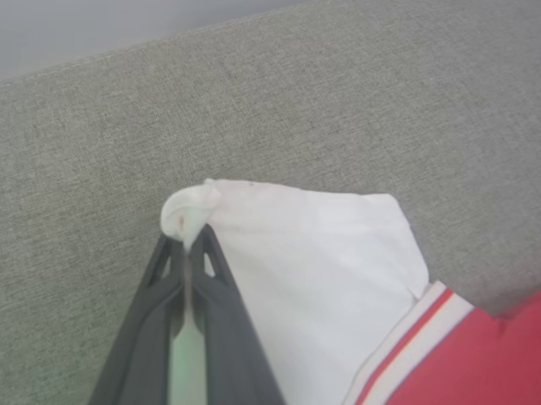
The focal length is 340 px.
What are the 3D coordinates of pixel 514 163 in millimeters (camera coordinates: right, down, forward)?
(140, -23, 222)

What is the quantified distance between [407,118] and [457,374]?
0.135 meters

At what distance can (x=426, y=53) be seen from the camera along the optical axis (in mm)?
238

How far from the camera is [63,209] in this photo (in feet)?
0.473

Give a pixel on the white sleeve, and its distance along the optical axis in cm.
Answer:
[317, 267], 16.0 cm

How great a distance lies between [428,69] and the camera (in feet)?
0.761

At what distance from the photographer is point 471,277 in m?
0.189

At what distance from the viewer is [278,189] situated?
0.171m

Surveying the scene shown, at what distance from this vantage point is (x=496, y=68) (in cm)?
24.9

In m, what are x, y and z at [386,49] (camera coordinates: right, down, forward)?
(0.072, -0.097, 0.231)

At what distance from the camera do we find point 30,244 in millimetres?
135

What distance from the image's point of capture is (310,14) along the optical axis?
22.4 cm

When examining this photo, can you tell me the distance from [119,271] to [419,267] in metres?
0.142

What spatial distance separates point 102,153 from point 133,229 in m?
0.044

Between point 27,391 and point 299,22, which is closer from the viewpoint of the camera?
point 27,391

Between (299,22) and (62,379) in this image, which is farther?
(299,22)

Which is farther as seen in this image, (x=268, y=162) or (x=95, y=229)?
(x=268, y=162)

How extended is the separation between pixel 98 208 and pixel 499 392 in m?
0.202
